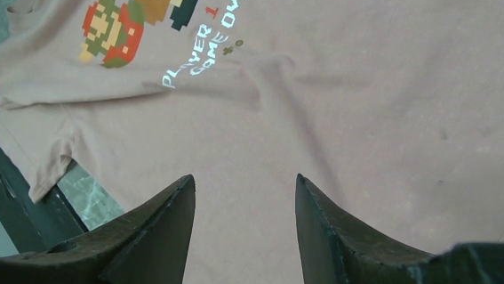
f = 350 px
- Is the sleeve at (34, 134) inside a full-height crop that spans from the image's left edge to the gripper?
- Yes.
- Moving sideways, through which edge could the sleeve at (34, 134) leave the frame only after the longer trip: left or right?
- Right.
